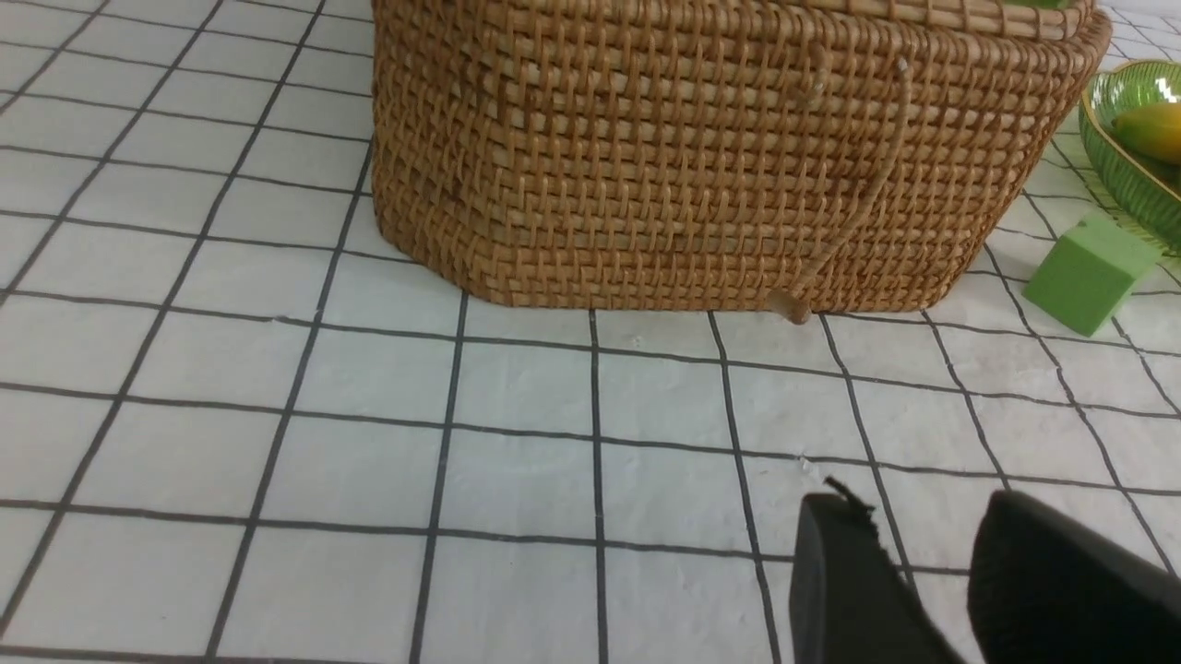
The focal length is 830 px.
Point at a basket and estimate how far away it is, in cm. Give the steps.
Location: (720, 167)
Edge pixels: (373, 161), (1038, 161)
Span in the image = 1038 - 373 = 665 px
Physical span: about 24.9 cm
Depth = focal length * physical span / span in the image = 830 * 24.9 / 665 = 31.1 cm
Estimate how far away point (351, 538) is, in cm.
24.2
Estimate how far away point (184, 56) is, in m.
0.415
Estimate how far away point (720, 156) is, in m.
0.283
